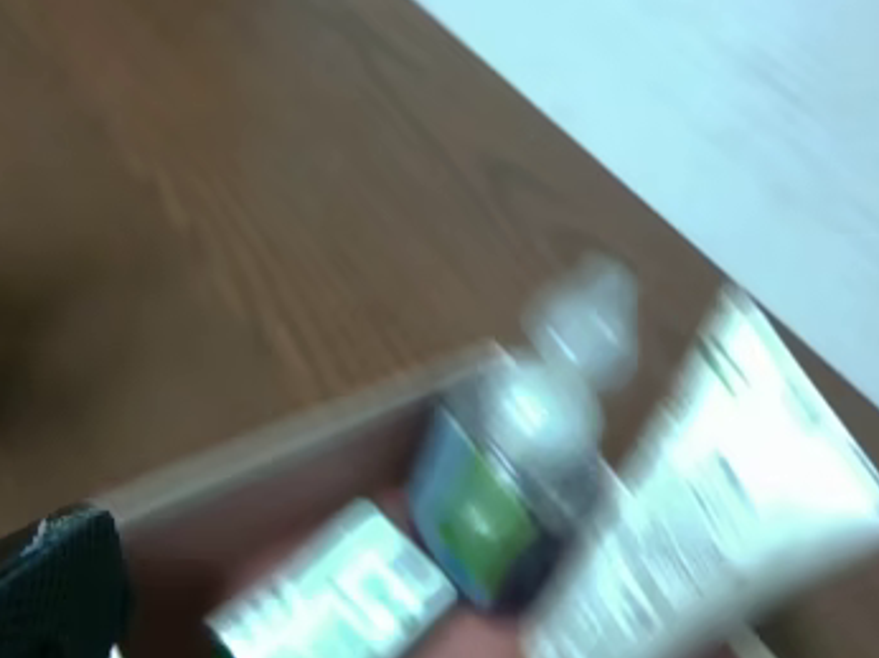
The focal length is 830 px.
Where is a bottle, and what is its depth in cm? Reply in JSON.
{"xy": [506, 478], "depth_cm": 31.9}
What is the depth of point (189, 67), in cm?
61.5
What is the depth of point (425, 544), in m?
0.39
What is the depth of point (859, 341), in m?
0.57
